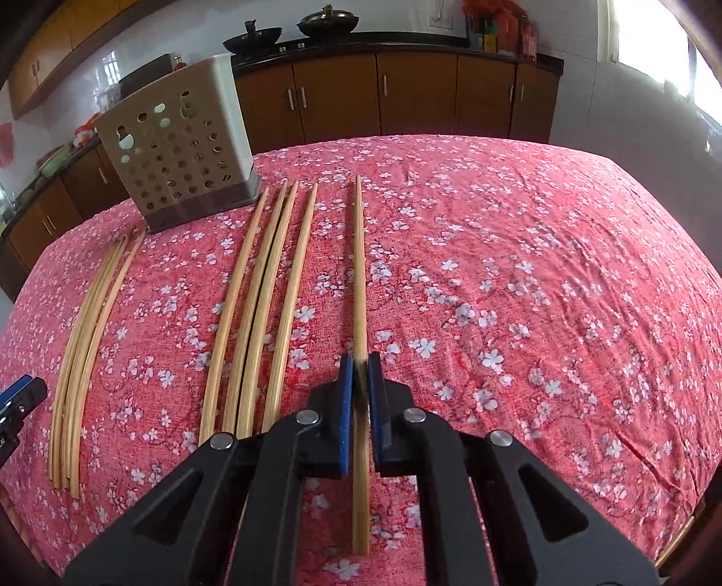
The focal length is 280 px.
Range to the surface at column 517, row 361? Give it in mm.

126

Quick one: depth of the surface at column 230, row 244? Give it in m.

0.203

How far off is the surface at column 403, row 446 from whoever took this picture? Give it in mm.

65

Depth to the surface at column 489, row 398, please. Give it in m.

0.116

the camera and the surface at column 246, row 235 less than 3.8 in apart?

no

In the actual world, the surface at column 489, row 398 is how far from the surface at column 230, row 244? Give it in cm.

20.7

